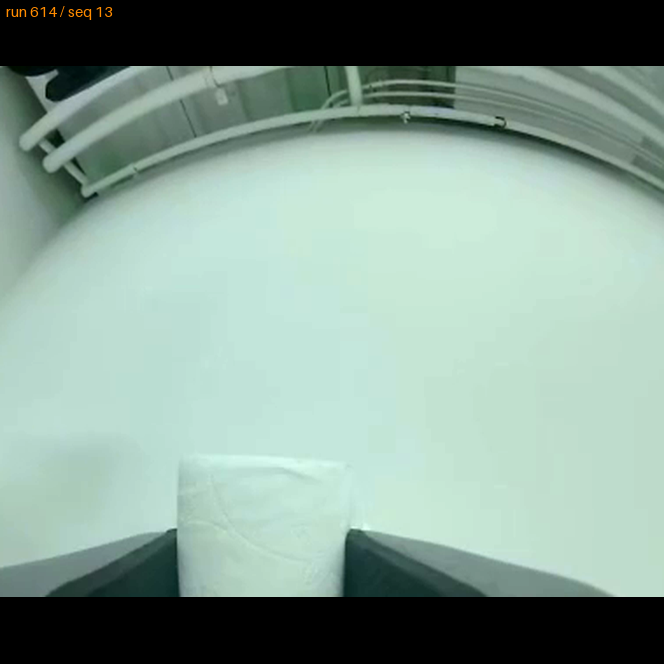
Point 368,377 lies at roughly 276 millimeters from the camera.
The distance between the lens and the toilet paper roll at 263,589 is 54 millimeters.
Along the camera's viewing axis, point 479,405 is 256 millimeters out.
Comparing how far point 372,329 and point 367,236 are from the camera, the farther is point 367,236.
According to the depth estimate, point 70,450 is 205 millimeters from the camera.
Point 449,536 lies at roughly 176 millimeters from the camera.
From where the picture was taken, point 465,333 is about 317 millimeters away.
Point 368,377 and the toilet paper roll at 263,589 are 231 millimeters apart.
